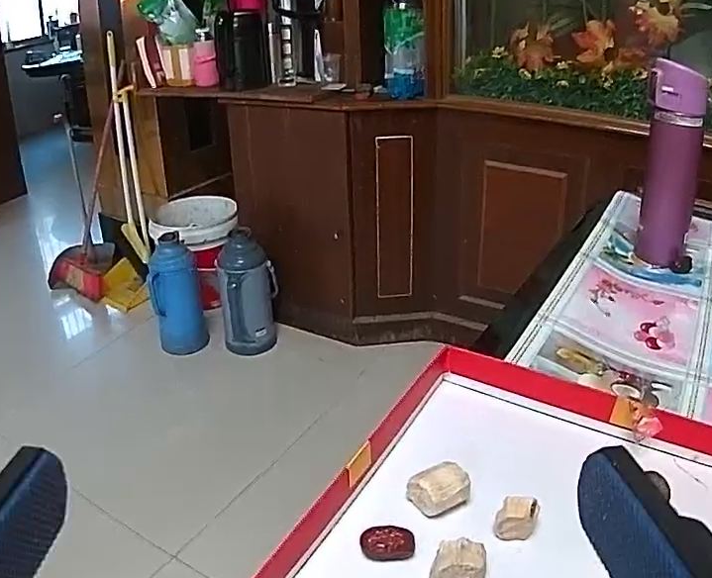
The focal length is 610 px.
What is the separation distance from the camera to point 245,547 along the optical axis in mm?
1165

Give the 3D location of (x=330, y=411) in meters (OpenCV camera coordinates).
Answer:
(-0.065, 0.317, 1.561)

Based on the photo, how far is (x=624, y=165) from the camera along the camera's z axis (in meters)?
1.34

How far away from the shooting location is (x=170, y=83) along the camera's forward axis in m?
1.81

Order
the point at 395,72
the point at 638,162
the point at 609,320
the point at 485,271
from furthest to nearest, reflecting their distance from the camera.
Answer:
the point at 485,271
the point at 395,72
the point at 638,162
the point at 609,320

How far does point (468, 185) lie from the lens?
5.202 ft

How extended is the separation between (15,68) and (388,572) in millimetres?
4618

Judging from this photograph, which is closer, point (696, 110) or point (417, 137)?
point (696, 110)

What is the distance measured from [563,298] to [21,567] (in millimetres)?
513

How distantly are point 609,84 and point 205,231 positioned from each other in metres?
1.21

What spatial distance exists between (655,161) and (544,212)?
3.074 feet

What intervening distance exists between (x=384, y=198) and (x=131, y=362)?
0.90 meters

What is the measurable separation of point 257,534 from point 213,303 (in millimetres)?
858

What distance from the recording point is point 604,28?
128.1cm

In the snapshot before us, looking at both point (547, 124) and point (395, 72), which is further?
point (395, 72)

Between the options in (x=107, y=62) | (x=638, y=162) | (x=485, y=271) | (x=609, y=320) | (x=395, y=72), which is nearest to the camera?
(x=609, y=320)

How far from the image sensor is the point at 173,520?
4.017ft

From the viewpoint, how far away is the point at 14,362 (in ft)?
5.67

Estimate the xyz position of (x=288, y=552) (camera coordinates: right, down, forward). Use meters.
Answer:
(-0.031, 0.126, 0.271)

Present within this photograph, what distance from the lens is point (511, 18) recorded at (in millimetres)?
1422

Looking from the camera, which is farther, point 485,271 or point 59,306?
point 59,306

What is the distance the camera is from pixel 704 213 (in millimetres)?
743

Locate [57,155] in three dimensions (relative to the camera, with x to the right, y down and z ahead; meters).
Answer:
(-2.132, -0.958, 3.934)
